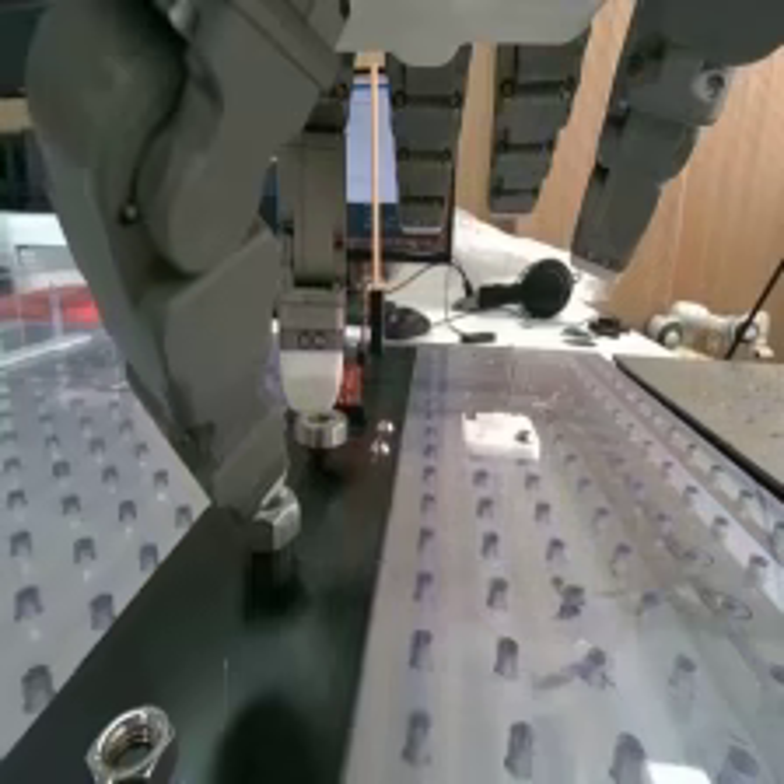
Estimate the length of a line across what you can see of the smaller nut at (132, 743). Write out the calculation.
True size ~ 1.4 cm
Opposite edges: (92, 743), (176, 743)
Apparent size = 176 - 92 = 84 px
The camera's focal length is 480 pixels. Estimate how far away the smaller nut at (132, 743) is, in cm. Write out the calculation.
Depth = focal length * true size / apparent size = 480 * 1.4 / 84 = 8.0 cm
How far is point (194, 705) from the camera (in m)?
0.108
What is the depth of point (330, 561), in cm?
15.7
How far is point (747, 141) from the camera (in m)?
2.373
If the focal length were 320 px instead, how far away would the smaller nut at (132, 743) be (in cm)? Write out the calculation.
Depth = focal length * true size / apparent size = 320 * 1.4 / 84 = 5.3 cm
